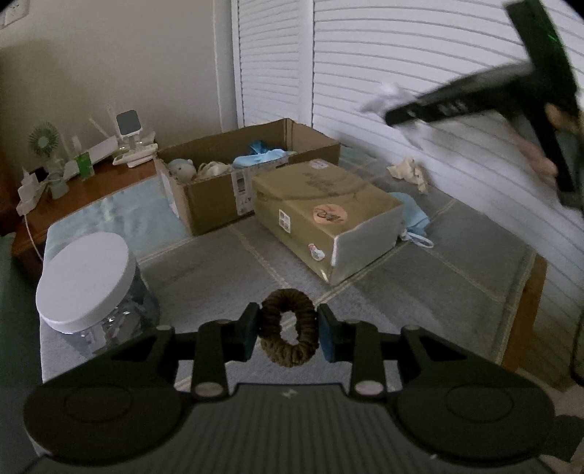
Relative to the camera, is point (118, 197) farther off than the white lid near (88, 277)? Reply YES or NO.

YES

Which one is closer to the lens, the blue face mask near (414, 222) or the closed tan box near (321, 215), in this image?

The closed tan box

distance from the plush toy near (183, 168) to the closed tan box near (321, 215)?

0.21 metres

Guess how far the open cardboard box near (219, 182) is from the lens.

0.27 metres

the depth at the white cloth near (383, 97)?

0.22 metres

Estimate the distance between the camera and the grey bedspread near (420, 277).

0.25 metres

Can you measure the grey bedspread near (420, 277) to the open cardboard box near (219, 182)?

0.23 metres

